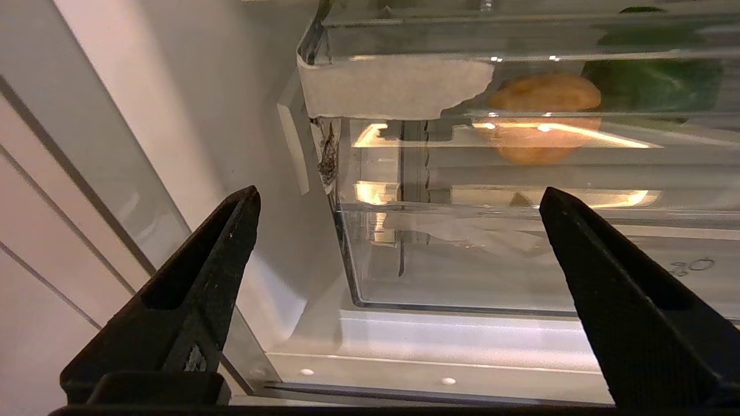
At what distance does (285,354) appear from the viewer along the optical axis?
0.732 feet

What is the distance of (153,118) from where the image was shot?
0.379ft

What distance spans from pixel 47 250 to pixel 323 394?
180mm

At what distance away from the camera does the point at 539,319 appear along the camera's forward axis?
0.649ft

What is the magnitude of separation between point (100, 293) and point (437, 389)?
221mm

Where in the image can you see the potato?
(543, 96)

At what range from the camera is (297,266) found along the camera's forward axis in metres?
0.192

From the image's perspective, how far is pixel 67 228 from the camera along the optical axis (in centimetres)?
19.2

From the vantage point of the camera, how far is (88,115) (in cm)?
11.3

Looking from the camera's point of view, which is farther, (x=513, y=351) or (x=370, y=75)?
(x=513, y=351)

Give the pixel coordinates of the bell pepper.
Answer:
[653,87]

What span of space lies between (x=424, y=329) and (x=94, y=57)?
7.24 inches

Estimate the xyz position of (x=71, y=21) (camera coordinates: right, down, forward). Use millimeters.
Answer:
(-77, -48, 94)

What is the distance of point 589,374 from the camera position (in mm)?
204

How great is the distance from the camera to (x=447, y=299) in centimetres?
20.7

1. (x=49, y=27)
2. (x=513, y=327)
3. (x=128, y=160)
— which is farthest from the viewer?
(x=513, y=327)

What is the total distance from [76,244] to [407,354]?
0.631 feet

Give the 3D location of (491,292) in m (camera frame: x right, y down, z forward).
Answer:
(0.066, 0.046, 0.204)

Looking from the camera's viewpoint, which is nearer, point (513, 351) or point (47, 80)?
point (47, 80)
